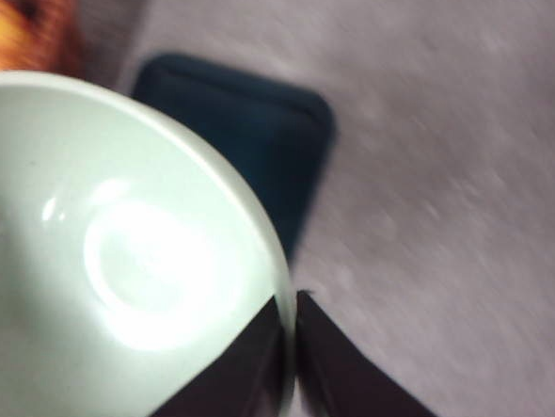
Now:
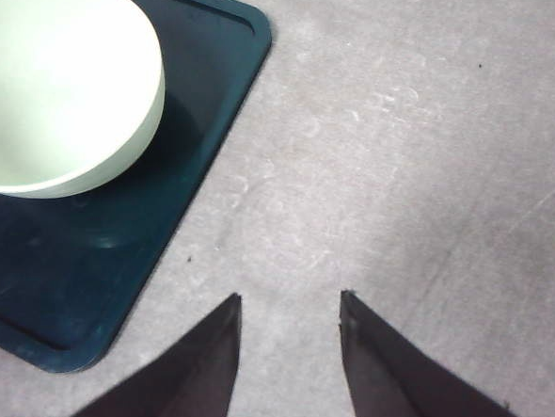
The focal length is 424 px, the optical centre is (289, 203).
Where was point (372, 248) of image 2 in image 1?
[460, 365]
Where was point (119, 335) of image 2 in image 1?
out of view
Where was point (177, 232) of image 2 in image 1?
hidden
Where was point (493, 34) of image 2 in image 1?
out of view
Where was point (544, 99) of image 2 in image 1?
out of view
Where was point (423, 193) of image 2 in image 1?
[515, 304]
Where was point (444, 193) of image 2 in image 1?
[539, 304]
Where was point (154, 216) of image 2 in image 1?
hidden
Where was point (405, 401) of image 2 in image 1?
on the gripper
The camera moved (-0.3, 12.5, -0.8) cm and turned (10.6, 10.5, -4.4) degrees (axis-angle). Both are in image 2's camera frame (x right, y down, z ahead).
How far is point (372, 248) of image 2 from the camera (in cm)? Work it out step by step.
Same point in image 1: (460, 365)
Lens distortion: small
Without the rotation = (460, 365) rotated by (-10.6, -10.5, 4.4) degrees = (370, 461)
Disparity in y = 461 - 248 = 213 px
Pixels from centre = 461 - 203 = 258 px
Depth = (focal length × move down - pixels from centre × move ahead) / disparity = (424 × 12.5 - 258 × (-0.8)) / 213 = (5300 - (-206.4)) / 213 = 5506.4 / 213 = 25.9 cm
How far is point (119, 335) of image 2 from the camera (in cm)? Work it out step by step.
Same point in image 1: out of view, so can't triangulate
Depth ≈ 24.5 cm
